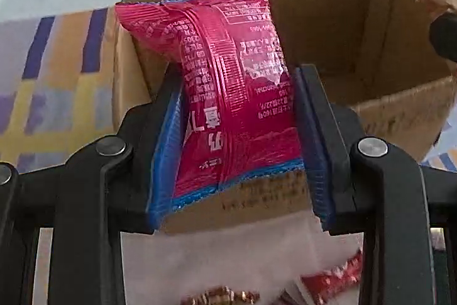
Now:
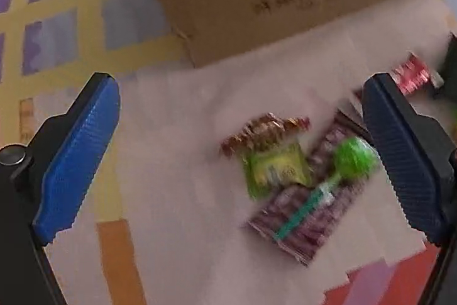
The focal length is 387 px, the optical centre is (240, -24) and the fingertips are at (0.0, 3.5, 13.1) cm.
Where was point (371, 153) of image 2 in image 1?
out of view
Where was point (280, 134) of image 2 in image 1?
[230, 304]
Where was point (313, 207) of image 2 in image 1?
out of view
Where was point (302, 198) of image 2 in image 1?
out of view
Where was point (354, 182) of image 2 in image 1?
out of view
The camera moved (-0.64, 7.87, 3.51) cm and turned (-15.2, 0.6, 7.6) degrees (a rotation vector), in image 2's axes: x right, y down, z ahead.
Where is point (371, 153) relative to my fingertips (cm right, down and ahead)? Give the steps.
Same point in image 1: out of view, so can't triangulate
Depth by eye ≈ 20.0 cm
Right of the camera ≈ 7.6 cm
Down from the camera ≈ 10.3 cm
From the fingertips = (right, down, depth) - fingertips = (7.6, 10.3, 20.0) - (0.0, 3.5, 13.1) = (7.6, 6.8, 6.9) cm
Would the fingertips close on that exact spot? no
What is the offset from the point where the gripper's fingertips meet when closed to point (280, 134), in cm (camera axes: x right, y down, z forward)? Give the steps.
Same point in image 1: (230, 304)
Lens distortion: too large to triangulate
Depth by eye ≈ 23.1 cm
Right of the camera ≈ 2.5 cm
Down from the camera ≈ 10.0 cm
From the fingertips = (right, down, depth) - fingertips = (2.5, 10.0, 23.1) - (0.0, 3.5, 13.1) = (2.5, 6.5, 10.0) cm
Would the fingertips close on that exact spot? no
